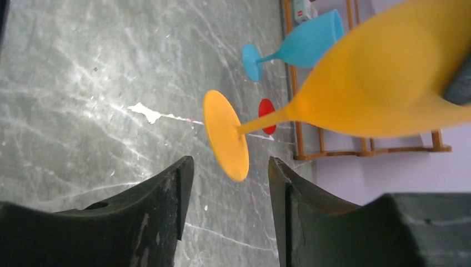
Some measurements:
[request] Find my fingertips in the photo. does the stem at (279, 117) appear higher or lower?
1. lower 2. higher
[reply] 2.
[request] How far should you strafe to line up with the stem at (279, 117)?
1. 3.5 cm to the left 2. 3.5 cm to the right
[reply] 2.
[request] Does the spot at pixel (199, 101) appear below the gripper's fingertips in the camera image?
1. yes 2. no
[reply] 2.
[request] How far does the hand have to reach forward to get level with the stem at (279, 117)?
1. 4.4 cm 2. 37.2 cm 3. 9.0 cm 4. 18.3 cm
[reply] 1.
